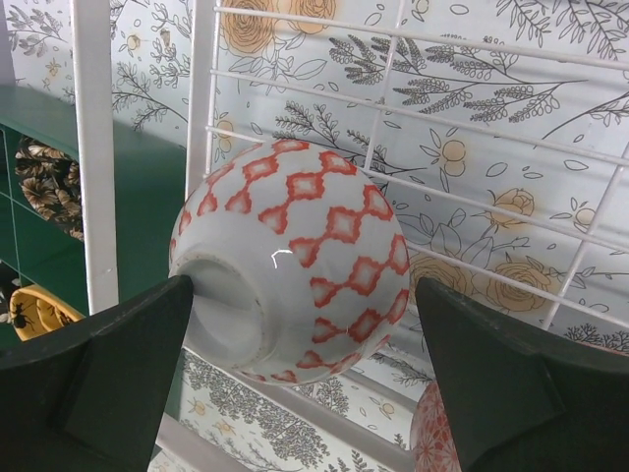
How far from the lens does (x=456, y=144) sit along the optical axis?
0.603 ft

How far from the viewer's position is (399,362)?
23.3 cm

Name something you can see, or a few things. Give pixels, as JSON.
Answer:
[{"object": "rack wires", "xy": [491, 128]}]

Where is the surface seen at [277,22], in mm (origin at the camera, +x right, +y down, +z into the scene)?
(-16, -118, 208)

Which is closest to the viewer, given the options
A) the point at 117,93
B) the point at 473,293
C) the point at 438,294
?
the point at 438,294

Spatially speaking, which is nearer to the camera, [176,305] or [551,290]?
[176,305]

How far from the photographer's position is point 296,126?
220 mm

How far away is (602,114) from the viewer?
0.155 metres

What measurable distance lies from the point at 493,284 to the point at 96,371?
7.05 inches

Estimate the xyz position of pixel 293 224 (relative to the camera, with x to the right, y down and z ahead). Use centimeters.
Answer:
(-0.4, -0.5, 12.9)

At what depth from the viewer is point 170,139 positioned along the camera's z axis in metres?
0.268

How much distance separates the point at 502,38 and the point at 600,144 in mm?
60

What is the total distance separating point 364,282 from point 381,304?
0.042ft

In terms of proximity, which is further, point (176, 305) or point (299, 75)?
point (299, 75)

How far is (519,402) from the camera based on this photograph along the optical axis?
0.255 feet

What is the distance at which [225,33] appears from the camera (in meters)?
0.225

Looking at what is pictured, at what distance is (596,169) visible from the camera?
16.1 centimetres

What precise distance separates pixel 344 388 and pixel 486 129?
181mm
